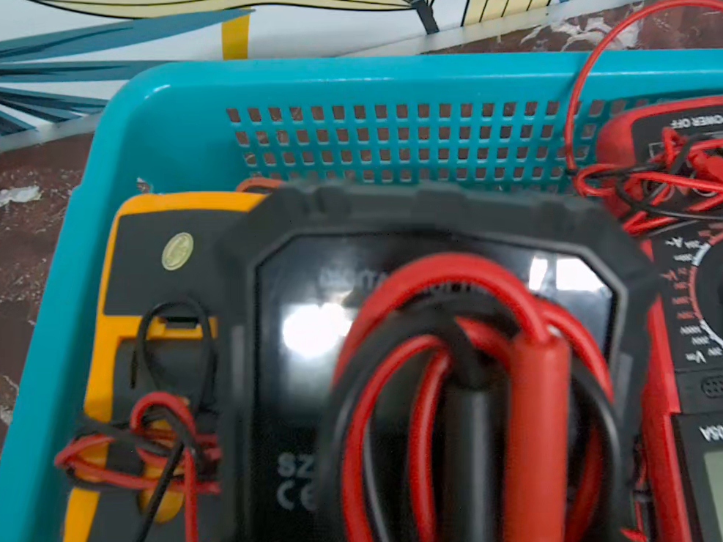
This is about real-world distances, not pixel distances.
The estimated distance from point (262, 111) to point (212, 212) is 89 mm.
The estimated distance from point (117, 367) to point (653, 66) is 247 mm.
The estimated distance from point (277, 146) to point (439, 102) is 89 mm.
